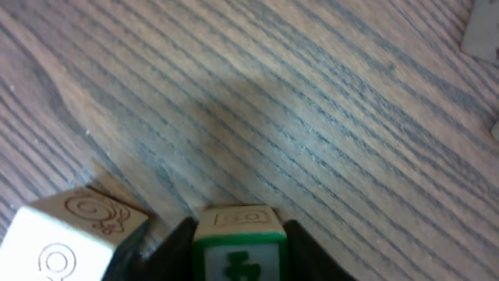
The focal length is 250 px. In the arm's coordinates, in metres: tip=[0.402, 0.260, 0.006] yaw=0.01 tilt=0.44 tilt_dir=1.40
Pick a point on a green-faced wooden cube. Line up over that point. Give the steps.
Green-faced wooden cube: at (237, 229)
Going straight down, the gripper lands at: (246, 232)
Error right in the picture ~ -0.004 m
Error up in the picture ~ 0.006 m
Picture right, in the arm's axes = (cos(yaw), sin(yaw)) = (cos(0.01), sin(0.01)) = (1.000, 0.010)
Picture up, in the arm's axes = (-sin(yaw), cos(yaw)) = (-0.010, 1.000)
Move = error right * picture right + error up * picture up = -0.004 * (1.000, 0.010) + 0.006 * (-0.010, 1.000) = (-0.004, 0.006) m
Target = tip + move = (0.402, 0.260) + (-0.004, 0.006) = (0.398, 0.266) m
Distance to move = sqrt((-0.004)**2 + 0.006**2) = 0.007 m
Already lined up (within 0.02 m)? 0.007 < 0.02, so yes
